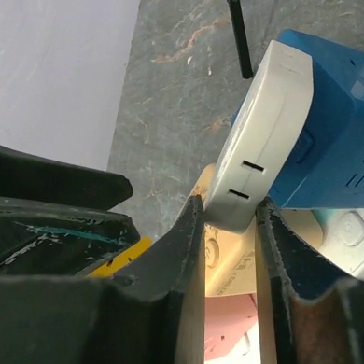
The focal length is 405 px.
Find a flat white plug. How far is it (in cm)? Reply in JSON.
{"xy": [264, 134], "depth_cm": 12.1}
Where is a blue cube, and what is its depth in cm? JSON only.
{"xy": [353, 134], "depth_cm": 15.1}
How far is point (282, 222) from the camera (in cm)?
11.5
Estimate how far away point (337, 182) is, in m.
0.172
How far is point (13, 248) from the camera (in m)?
0.157
